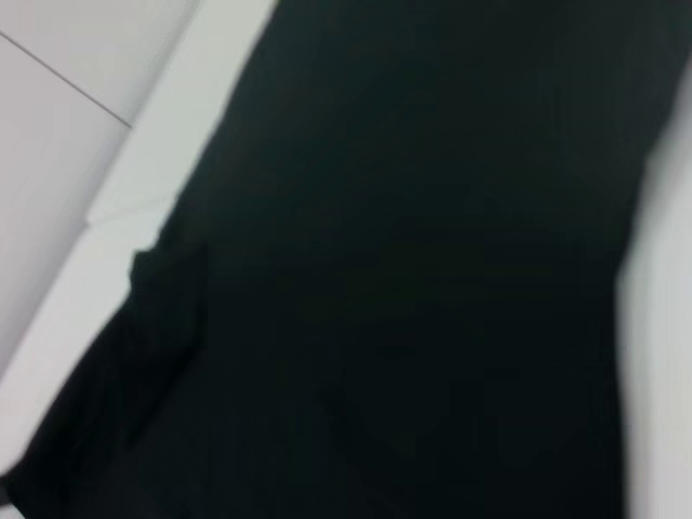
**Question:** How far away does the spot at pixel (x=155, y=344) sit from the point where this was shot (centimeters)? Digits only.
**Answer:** 53.8

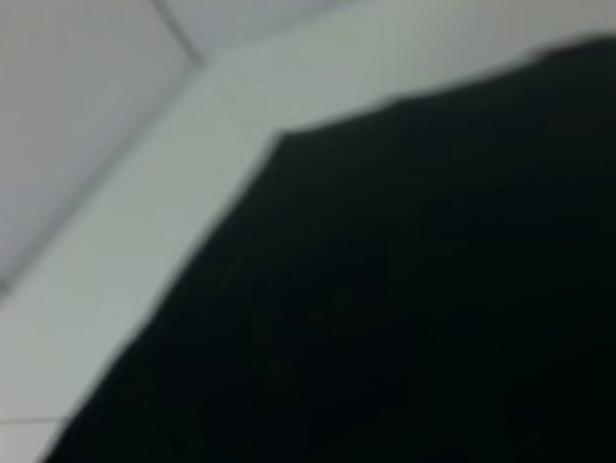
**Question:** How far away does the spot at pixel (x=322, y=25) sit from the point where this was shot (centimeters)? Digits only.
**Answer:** 107.4

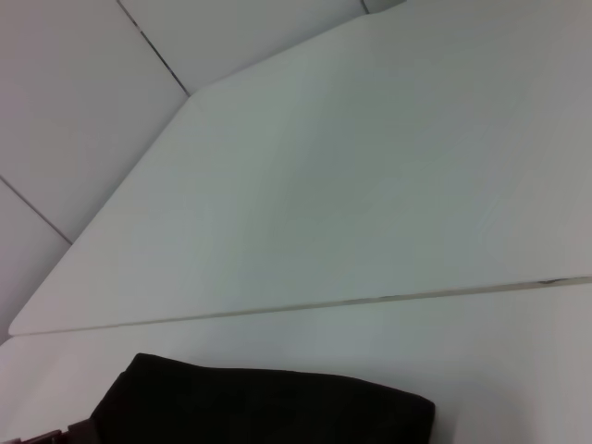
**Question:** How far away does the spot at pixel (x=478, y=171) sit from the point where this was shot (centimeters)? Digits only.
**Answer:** 46.0

